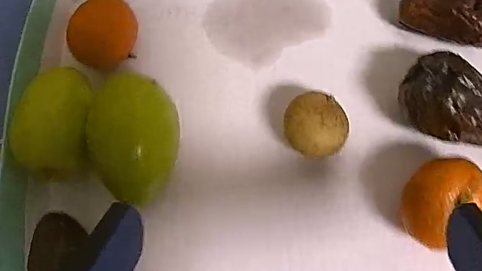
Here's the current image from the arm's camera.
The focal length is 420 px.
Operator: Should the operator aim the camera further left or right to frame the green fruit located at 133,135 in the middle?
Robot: Left
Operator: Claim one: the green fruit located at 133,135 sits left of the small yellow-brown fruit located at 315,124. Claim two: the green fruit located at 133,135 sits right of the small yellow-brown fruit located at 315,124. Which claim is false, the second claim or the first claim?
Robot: The second claim
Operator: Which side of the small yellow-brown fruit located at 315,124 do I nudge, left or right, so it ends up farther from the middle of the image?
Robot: Left
